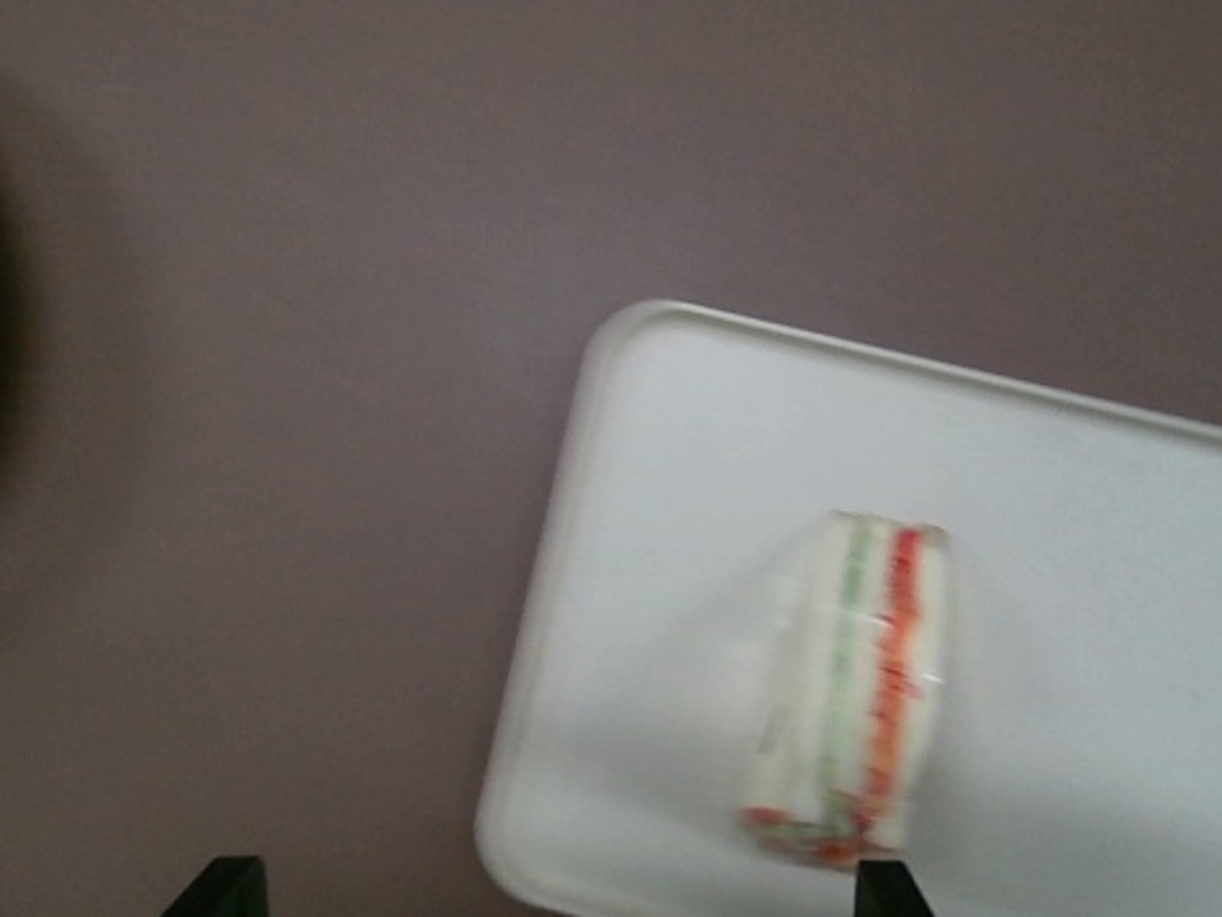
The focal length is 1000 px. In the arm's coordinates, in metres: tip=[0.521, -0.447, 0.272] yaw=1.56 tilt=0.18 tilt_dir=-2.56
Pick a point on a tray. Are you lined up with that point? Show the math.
Tray: at (1187, 784)
Where the gripper would land: (675, 662)
Error right in the picture ≈ 0.213 m
Error up in the picture ≈ -0.051 m
Picture right, in the arm's axes = (cos(yaw), sin(yaw)) = (cos(1.56), sin(1.56)) = (0.011, 1.000)
Picture up, in the arm's axes = (-sin(yaw), cos(yaw)) = (-1.000, 0.011)
Move = error right × picture right + error up × picture up = 0.213 × (0.011, 1.000) + (-0.051) × (-1.000, 0.011) = (0.053, 0.212) m
Target = tip + move = (0.521, -0.447) + (0.053, 0.212) = (0.574, -0.235) m
Distance to move = √(0.053² + 0.212²) = 0.219 m
Lined up (within 0.02 m)? 0.219 ≥ 0.02, so no
